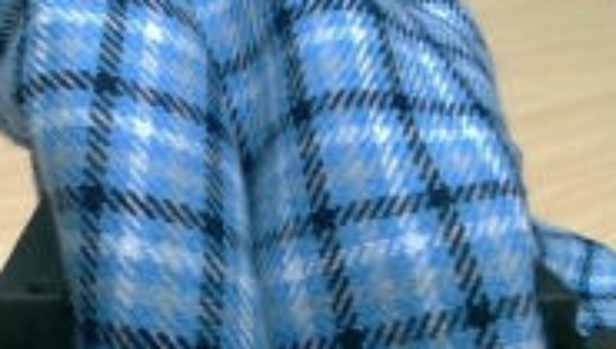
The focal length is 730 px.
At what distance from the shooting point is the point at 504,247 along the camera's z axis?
0.067 meters

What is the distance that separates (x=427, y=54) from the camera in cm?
7.4

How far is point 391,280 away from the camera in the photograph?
6.4cm

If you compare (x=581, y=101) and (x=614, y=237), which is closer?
(x=614, y=237)

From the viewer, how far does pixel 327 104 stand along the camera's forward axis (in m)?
0.067

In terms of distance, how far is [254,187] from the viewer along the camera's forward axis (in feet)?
0.224

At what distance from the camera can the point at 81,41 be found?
0.207ft

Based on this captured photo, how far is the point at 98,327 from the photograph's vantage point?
59 mm

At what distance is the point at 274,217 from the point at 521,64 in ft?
1.341

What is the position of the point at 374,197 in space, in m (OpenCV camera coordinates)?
(0.006, 0.002, 0.065)

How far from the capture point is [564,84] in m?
0.440

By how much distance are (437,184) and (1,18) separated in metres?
0.047

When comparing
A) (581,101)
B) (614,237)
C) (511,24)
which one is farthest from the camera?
(511,24)

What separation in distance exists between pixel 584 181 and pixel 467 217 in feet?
1.088

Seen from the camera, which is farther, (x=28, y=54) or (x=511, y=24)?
(x=511, y=24)

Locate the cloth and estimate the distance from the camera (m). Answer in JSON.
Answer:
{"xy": [284, 214], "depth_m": 0.066}

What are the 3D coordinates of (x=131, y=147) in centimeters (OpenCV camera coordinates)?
(-1.5, -0.2, 6.1)
